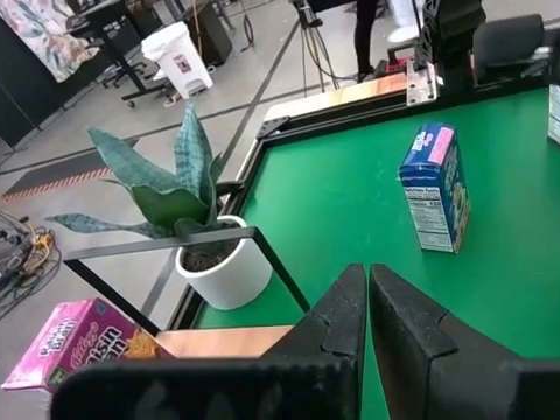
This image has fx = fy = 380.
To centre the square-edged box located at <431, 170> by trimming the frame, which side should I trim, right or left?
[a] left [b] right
[a] left
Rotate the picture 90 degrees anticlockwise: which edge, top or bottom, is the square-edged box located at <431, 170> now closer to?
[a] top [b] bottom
[a] top
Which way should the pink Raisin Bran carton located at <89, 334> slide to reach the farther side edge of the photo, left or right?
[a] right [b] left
[a] right
